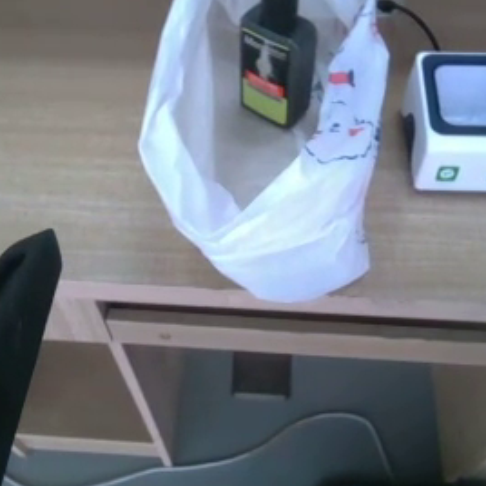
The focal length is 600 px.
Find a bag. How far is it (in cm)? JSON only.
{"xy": [283, 238], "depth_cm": 40.9}
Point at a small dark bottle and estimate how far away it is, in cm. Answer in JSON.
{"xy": [280, 37], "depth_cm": 49.7}
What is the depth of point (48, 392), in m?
1.06
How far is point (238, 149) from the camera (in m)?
0.56
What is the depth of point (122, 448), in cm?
107.7
